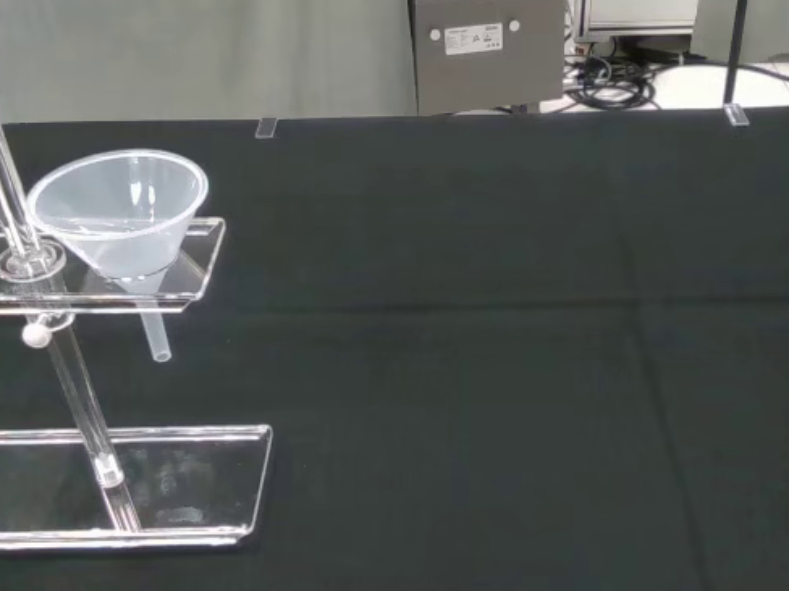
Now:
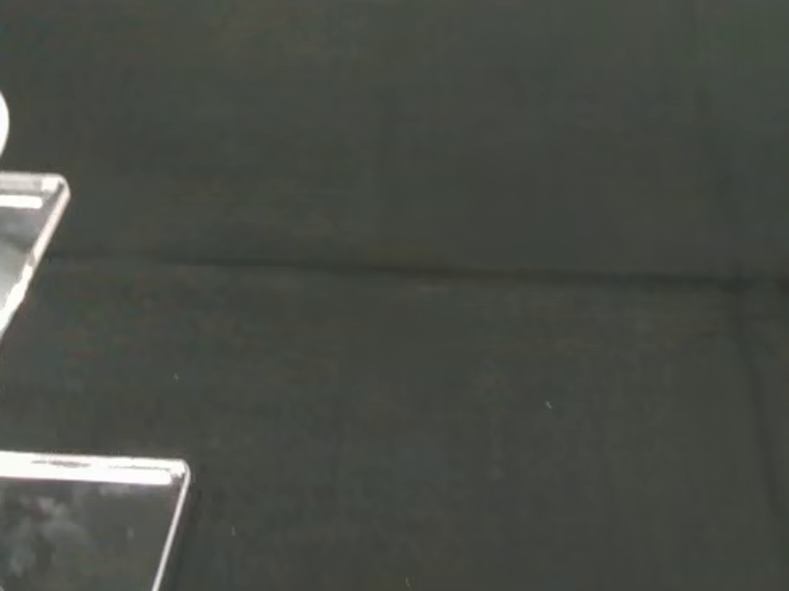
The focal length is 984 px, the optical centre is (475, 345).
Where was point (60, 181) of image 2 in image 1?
[220, 220]
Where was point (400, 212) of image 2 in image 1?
[398, 273]
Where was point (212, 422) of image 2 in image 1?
[283, 404]
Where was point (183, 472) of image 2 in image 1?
[268, 430]
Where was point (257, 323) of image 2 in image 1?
[307, 345]
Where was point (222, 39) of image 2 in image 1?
[261, 170]
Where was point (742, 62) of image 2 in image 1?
[635, 167]
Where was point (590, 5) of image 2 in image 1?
[525, 135]
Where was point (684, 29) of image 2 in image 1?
[593, 148]
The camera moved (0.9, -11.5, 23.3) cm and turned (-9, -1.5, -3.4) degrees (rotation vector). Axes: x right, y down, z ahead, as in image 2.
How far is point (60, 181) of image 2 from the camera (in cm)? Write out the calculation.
In image 1: (220, 220)
Lens distortion: small
Without the rotation = (220, 220) rotated by (9, 1.5, 3.4) degrees = (252, 45)
Disparity in x = 252 - 60 = 192 px
Pixels from centre = 252 - 475 = -223 px
Depth = (focal length · move right - pixels from centre · move ahead) / disparity = (984 · 0.9 - (-223) · 23.3) / 192 = (885.6 - (-5195.9)) / 192 = 6081.5 / 192 = 31.7 cm
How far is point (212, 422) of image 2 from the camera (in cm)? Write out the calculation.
In image 1: (283, 404)
Lens distortion: small
Without the rotation = (283, 404) rotated by (9, 1.5, 3.4) degrees = (310, 238)
Disparity in y = 238 - 422 = -184 px
Pixels from centre = 238 - 345 = -107 px
Depth = (focal length · move down - pixels from centre · move ahead) / disparity = (984 · (-11.5) - (-107) · 23.3) / (-184) = (-11316 - (-2493.1)) / (-184) = -8822.9 / (-184) = 48.0 cm
